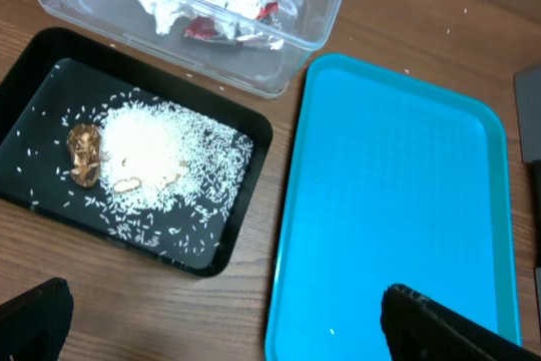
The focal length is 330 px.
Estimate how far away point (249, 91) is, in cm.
40.3
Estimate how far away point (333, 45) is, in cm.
45.9
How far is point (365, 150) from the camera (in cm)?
41.9
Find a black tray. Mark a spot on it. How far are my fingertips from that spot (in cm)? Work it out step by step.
Where the fingertips would meet: pixel (225, 297), depth ~ 9.5 cm
Black tray: pixel (68, 71), depth ~ 36.7 cm
Forward = object depth - fingertip depth = 36.7 - 9.5 = 27.2 cm
Right of the fingertips ~ -18.1 cm
Down from the fingertips ~ -15.8 cm
Distance = sqrt(forward**2 + right**2 + down**2) = sqrt(27.2**2 + (-18.1)**2 + (-15.8)**2) = 36.3 cm
